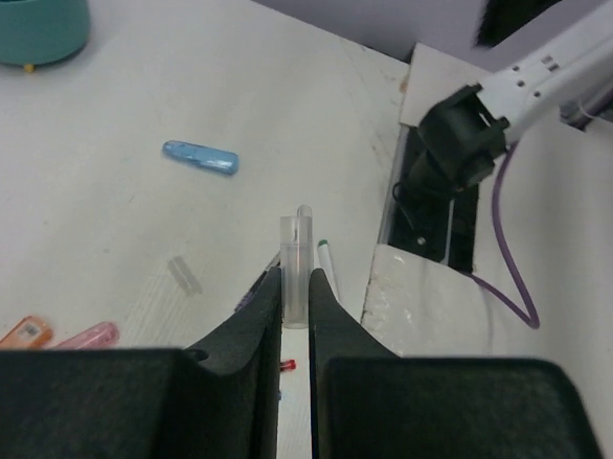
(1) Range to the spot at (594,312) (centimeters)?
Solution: 50.8cm
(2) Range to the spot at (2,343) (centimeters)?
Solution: 34.0cm
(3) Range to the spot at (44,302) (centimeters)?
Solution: 37.1cm
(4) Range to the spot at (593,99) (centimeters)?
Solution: 64.8cm
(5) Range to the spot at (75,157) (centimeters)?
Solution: 44.5cm
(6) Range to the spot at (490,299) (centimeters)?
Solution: 47.8cm
